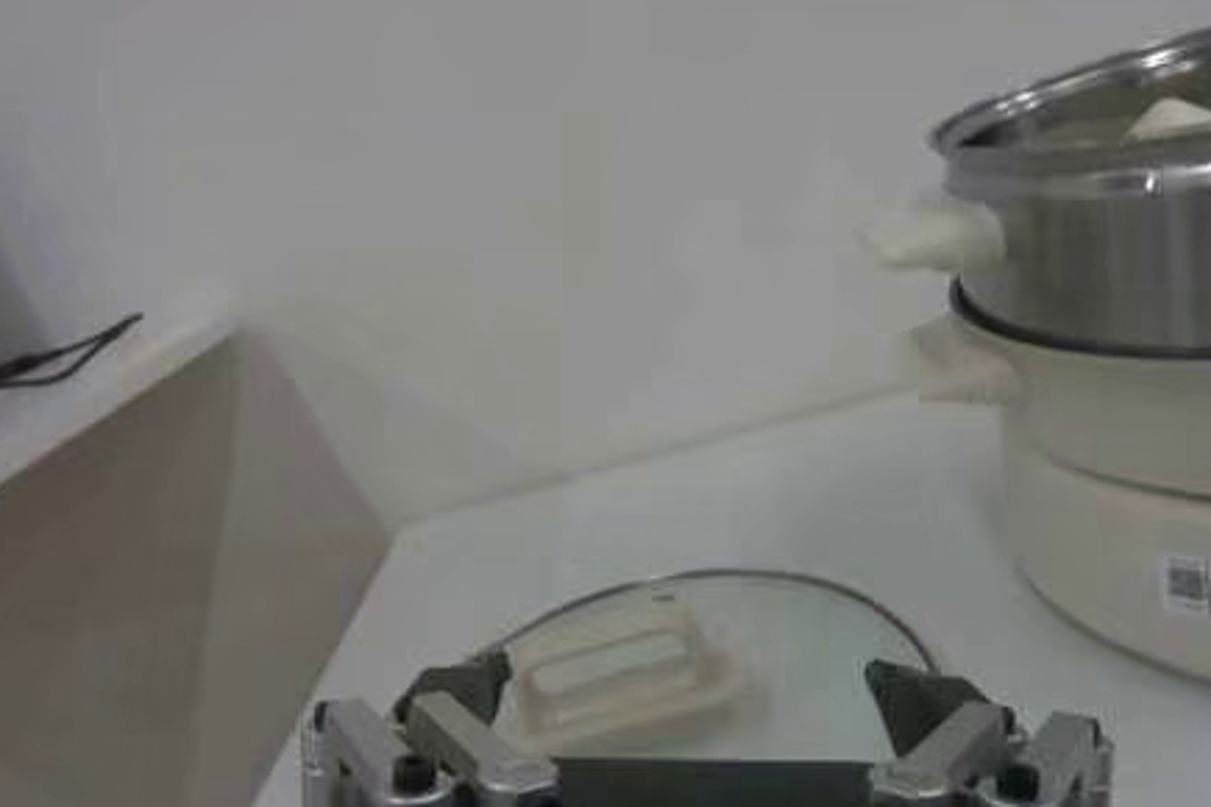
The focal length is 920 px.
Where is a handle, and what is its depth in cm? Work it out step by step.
Position in the image: (945, 237)
Edge pixels: (861, 235), (1003, 235)
Span in pixels = 1003 - 861 = 142 px
True span ≈ 5.8 cm
Depth = focal length * true span / span in pixels = 920 * 5.8 / 142 = 37.6 cm
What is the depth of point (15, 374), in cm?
66.3
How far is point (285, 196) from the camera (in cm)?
67.0
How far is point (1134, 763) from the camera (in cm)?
34.0
